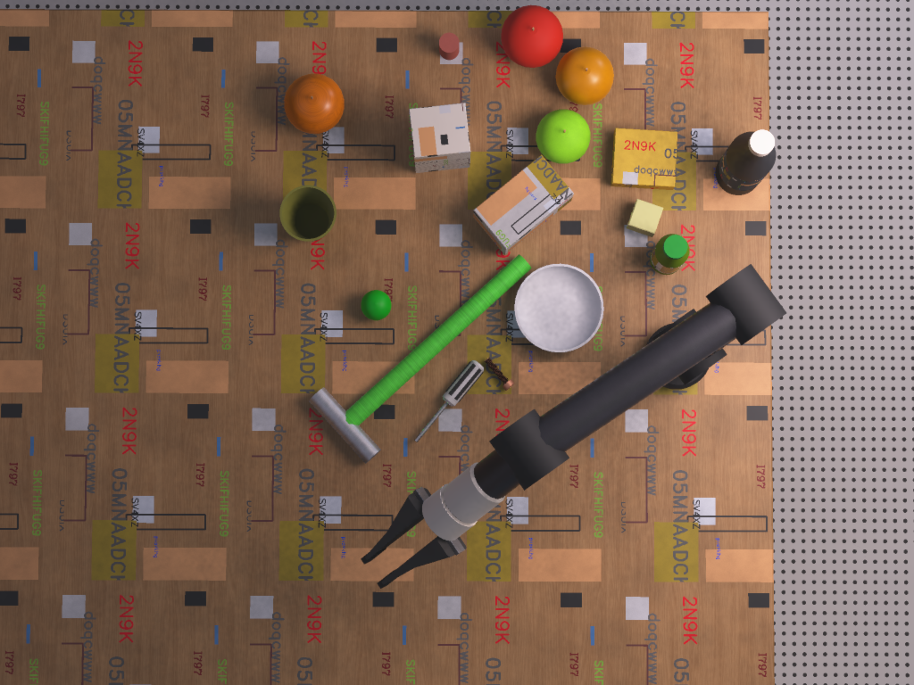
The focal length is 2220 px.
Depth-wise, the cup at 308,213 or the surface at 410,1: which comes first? cup at 308,213
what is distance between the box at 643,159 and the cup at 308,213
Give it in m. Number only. 0.45
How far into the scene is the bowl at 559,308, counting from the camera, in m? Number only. 2.91
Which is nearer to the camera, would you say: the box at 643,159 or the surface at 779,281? box at 643,159
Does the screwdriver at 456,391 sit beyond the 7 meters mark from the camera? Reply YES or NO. NO
